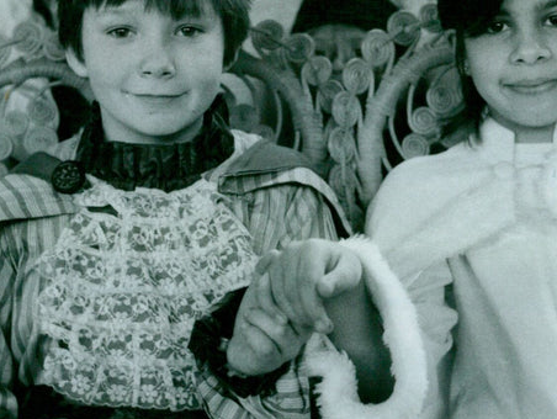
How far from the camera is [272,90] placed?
4.85 feet

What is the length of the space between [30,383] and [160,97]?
1.16ft

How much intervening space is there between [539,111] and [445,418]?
0.37 metres

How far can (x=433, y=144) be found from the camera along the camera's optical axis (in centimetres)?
143

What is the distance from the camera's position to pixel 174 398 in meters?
1.26

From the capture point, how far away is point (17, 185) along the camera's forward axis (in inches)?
52.6

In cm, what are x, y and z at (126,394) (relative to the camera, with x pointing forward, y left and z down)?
(125, 16, 20)

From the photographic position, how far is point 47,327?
127 cm

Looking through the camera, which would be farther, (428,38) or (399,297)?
(428,38)

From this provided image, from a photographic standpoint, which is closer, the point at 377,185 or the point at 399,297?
the point at 399,297

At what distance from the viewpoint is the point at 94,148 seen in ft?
4.37

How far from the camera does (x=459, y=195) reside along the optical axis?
133cm

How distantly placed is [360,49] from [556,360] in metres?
0.50

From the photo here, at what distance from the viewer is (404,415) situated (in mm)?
1167

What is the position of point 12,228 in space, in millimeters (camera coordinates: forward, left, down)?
(1323, 304, 22)

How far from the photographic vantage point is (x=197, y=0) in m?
1.30

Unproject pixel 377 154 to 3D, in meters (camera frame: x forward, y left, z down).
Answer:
(1.45, -0.13, -0.07)

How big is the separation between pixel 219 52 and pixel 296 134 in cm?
19

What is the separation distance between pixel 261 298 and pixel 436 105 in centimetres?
43

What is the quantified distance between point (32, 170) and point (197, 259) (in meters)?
0.23
